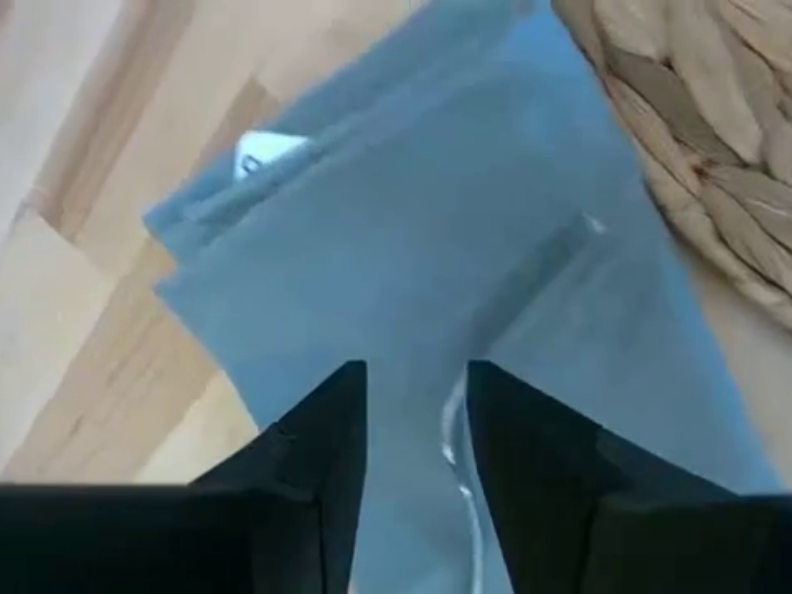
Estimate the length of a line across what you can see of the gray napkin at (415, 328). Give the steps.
Real span ≈ 13.2 cm
Endpoints: (246, 403), (660, 221)
Apparent span = sqrt((660 - 246)^2 + (403 - 221)^2) = 452 px
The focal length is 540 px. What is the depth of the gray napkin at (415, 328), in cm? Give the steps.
Distance = focal length * real span / apparent span = 540 * 13.2 / 452 = 15.8 cm
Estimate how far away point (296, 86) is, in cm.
15.9
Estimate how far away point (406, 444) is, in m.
0.16
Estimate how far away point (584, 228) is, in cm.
13.8
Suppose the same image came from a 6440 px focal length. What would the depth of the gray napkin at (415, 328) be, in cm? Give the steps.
Distance = focal length * real span / apparent span = 6440 * 13.2 / 452 = 188.1 cm
